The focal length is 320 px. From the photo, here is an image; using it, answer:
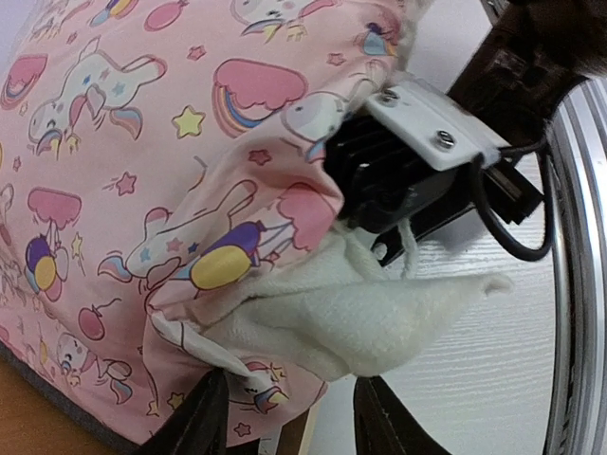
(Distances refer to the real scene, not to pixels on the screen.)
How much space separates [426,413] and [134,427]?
18.1 centimetres

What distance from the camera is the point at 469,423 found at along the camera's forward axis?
172 millimetres

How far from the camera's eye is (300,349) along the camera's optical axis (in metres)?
0.09

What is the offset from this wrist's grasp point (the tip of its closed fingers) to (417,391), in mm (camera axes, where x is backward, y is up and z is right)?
(-95, -62, 84)

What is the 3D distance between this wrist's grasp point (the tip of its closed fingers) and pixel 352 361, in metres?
0.02

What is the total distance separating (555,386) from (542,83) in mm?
206

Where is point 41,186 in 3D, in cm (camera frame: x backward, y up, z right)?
(-11.8, 1.7, -11.8)

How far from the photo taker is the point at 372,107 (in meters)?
0.10

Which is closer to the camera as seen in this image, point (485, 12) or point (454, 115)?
point (454, 115)

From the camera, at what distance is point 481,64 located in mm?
134

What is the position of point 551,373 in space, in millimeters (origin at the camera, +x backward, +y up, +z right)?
(-165, -110, 187)

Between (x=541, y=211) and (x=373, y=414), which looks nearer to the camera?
(x=373, y=414)

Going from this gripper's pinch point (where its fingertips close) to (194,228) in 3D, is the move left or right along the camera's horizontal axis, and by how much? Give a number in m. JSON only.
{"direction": "left", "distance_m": 0.033}

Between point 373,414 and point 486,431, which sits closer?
point 373,414

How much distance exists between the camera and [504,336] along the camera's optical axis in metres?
0.18

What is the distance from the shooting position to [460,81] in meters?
0.15

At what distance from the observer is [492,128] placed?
0.14 meters

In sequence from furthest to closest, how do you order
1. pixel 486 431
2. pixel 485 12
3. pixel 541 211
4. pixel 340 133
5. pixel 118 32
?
pixel 485 12 > pixel 541 211 > pixel 486 431 > pixel 118 32 > pixel 340 133

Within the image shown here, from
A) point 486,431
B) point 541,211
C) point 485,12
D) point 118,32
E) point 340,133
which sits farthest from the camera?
point 485,12

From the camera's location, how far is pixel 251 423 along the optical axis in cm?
9.0

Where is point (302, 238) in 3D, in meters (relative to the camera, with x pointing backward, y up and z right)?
(-0.088, -0.004, 0.002)

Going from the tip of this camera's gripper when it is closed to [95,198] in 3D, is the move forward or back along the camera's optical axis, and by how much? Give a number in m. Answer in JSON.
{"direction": "forward", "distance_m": 0.020}

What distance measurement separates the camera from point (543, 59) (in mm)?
109

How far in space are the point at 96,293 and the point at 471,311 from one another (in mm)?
219

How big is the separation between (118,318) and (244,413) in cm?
6.0

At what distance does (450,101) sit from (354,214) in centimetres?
6.5

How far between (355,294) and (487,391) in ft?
0.58
